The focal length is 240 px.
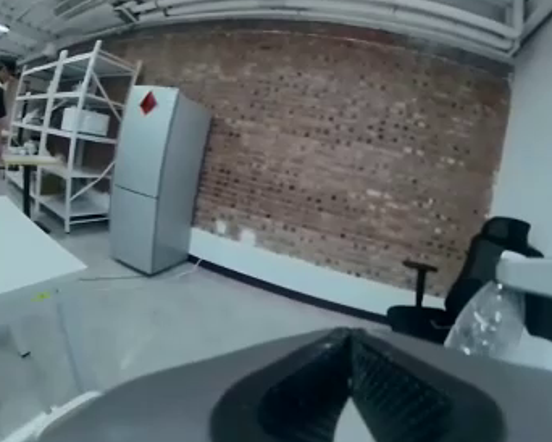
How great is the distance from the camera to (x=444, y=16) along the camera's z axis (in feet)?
3.608

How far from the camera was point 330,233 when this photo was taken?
1.935 meters

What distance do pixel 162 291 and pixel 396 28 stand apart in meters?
2.736

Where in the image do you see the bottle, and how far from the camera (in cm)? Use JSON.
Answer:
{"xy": [481, 321], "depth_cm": 14.5}

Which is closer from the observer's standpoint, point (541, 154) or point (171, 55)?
point (541, 154)

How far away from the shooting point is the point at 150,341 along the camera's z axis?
1295mm

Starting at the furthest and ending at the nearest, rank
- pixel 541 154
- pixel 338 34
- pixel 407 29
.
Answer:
pixel 338 34
pixel 407 29
pixel 541 154

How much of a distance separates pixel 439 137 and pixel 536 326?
6.101ft

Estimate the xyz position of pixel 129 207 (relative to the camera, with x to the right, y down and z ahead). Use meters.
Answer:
(-1.161, -0.100, 1.898)

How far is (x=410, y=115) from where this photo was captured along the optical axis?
158.8 centimetres

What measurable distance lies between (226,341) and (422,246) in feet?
5.092

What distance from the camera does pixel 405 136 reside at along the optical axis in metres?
1.625

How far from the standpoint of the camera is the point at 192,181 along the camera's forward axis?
2.213 m

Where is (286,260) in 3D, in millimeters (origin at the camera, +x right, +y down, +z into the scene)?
(84, 338, 2086)

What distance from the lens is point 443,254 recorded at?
1.600m

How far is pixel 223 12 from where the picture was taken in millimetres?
1892

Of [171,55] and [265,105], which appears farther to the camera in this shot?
[171,55]

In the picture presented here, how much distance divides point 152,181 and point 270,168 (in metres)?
0.923
